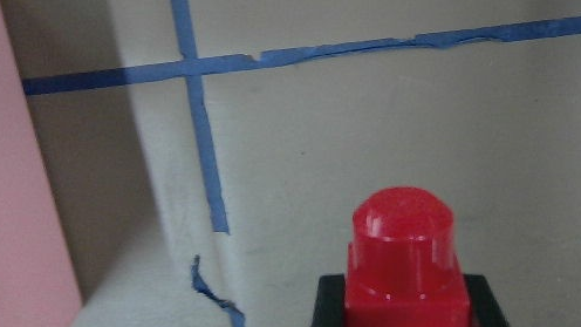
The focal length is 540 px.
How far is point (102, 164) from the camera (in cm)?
33.1
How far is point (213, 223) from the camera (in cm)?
33.8
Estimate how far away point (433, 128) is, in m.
0.324
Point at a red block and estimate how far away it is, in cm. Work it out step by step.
Position in the image: (408, 299)
Endpoints: (346, 290), (465, 290)
Apparent size = 465 − 346 = 119 px
True size ≈ 3.2 cm
Depth = focal length × true size / apparent size = 540 × 3.2 / 119 = 14.5 cm
